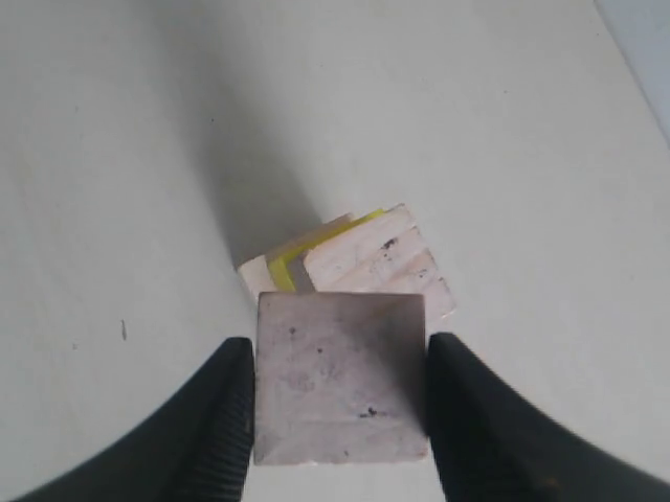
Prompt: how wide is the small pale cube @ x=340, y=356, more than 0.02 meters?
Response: yes

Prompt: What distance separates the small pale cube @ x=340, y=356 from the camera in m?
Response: The distance between the lens and the small pale cube @ x=340, y=356 is 0.110 meters.

